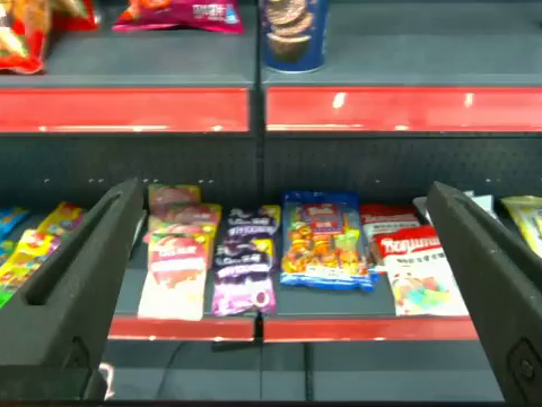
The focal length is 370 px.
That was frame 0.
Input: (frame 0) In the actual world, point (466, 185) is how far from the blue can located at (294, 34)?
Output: Approximately 654 mm
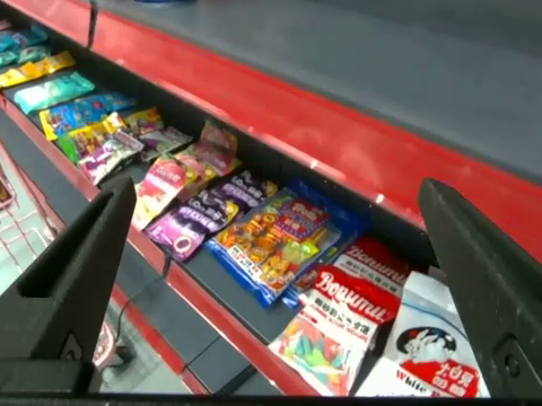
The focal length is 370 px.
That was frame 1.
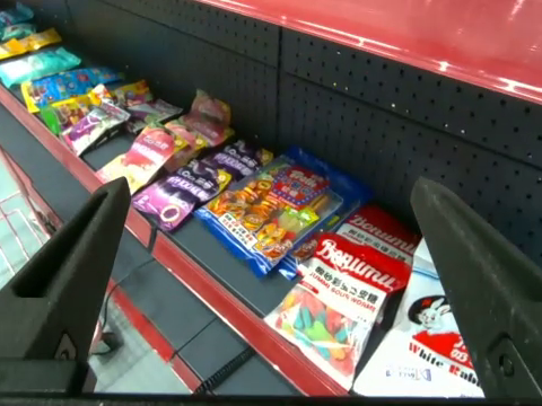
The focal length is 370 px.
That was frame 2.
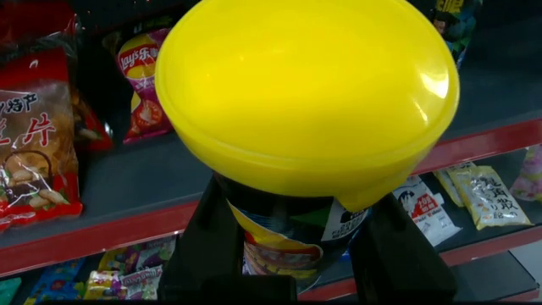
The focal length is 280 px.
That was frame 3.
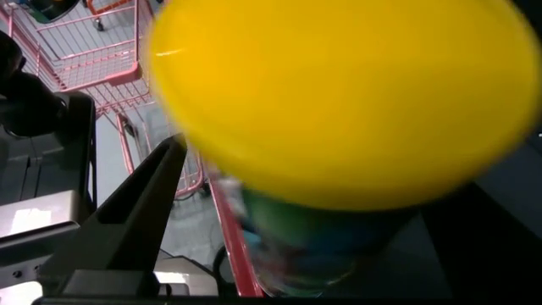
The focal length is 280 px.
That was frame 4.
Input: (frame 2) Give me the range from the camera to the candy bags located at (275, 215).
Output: Approximately 571 mm
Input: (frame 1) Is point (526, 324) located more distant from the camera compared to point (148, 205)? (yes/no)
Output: No
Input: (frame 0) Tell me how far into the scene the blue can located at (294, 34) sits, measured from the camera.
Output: Approximately 329 mm
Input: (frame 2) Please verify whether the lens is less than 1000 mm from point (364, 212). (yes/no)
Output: Yes
